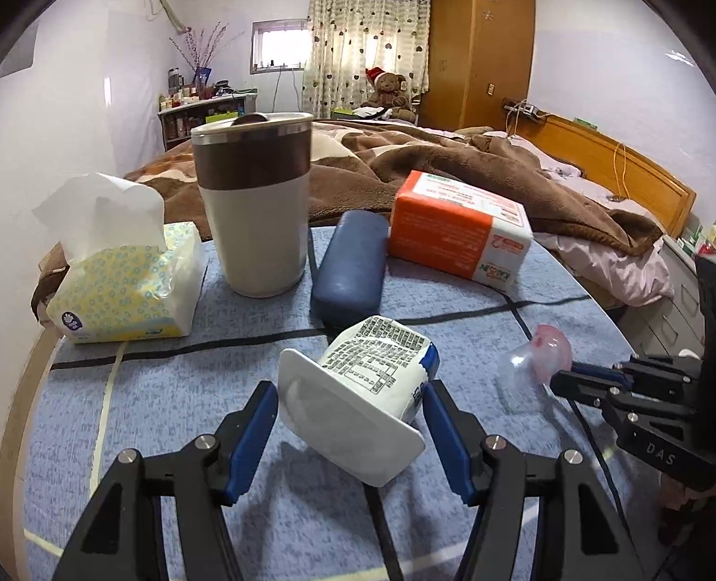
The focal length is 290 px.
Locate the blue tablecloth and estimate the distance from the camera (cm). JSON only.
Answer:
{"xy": [168, 410], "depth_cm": 13.2}

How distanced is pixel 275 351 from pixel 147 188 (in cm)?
13.9

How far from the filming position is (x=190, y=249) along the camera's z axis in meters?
0.192

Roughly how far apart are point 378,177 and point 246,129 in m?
0.512

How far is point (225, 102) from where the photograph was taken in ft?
5.483

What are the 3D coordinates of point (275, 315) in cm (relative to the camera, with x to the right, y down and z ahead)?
(-6.0, 1.7, 20.1)

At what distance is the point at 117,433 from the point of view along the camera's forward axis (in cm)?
11.1

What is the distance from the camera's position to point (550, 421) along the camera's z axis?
14.6 centimetres

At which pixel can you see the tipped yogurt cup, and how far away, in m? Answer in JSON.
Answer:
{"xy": [363, 401], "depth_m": 0.091}

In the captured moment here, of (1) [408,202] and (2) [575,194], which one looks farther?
(2) [575,194]

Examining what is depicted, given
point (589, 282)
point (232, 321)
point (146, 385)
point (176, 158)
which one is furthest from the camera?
point (176, 158)

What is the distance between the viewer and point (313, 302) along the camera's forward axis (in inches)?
7.59

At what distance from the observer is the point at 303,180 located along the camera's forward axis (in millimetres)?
182

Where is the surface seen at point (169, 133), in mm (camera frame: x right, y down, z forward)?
(-1419, -1249, 1594)

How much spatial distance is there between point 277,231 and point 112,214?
0.126m

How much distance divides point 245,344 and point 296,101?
2.518 m

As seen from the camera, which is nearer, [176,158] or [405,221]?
[405,221]

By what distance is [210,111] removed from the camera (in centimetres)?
169.2

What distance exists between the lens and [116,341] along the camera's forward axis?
0.159m
